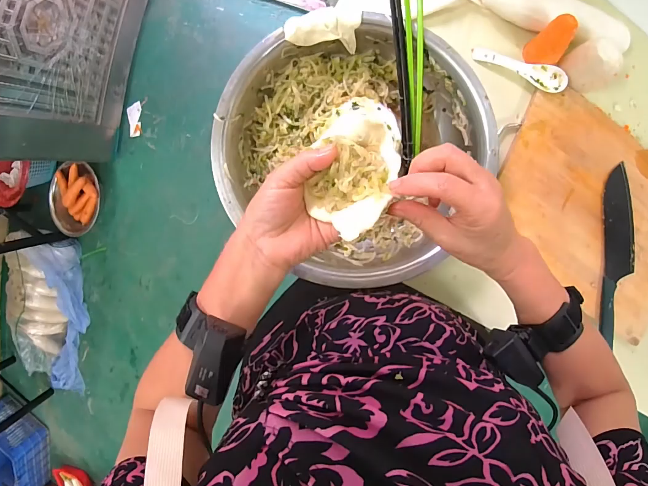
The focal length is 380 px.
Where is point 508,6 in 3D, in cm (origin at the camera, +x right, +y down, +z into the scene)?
(24.9, -32.6, 39.5)

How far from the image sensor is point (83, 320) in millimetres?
1373

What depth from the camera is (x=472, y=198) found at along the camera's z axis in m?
0.234

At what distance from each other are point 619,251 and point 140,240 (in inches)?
56.94

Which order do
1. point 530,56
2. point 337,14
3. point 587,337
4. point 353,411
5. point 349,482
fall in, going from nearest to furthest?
1. point 349,482
2. point 353,411
3. point 587,337
4. point 337,14
5. point 530,56

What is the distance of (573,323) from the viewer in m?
0.270

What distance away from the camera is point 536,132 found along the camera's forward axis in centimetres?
44.7

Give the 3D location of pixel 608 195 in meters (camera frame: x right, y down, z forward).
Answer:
(0.420, -0.078, 0.439)

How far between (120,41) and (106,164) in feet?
1.602

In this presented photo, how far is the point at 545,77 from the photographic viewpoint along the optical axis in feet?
1.407

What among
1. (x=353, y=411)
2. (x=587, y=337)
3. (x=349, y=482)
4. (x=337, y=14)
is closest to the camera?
(x=349, y=482)

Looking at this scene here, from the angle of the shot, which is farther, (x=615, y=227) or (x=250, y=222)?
(x=615, y=227)

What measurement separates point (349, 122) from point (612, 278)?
1.536ft

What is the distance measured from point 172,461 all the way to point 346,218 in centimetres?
20.5

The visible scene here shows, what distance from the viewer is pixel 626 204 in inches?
17.20

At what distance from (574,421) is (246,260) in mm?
297

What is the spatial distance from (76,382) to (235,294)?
1.766 m

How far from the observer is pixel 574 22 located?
325 mm

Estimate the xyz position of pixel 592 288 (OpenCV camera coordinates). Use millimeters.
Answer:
(408, 62, 465)

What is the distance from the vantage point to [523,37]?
0.450 m

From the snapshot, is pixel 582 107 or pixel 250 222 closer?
pixel 250 222

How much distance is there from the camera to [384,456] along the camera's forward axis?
17.4 cm

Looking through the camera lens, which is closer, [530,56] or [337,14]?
[337,14]
